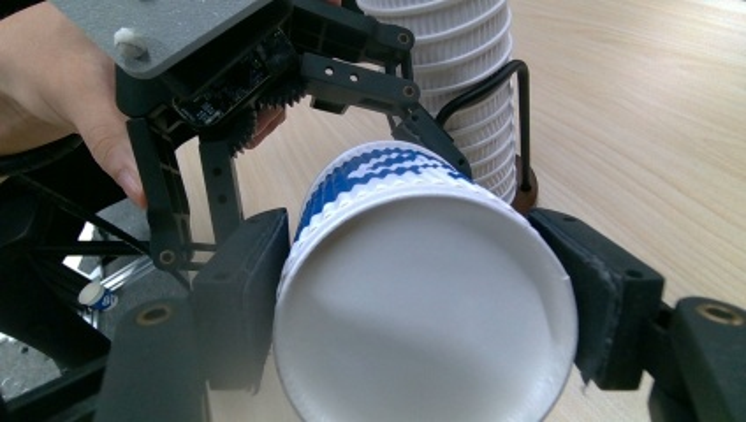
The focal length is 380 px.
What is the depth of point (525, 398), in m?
0.080
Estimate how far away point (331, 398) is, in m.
0.080
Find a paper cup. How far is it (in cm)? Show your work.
Position in the image: (426, 319)
Edge pixels: (282, 281), (569, 281)
Size in the image = 569 - 282 = 287 px
Real size ≈ 5.8 cm
Depth = focal length · real size / size in the image = 380 · 5.8 / 287 = 7.7 cm
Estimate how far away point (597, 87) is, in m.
0.358
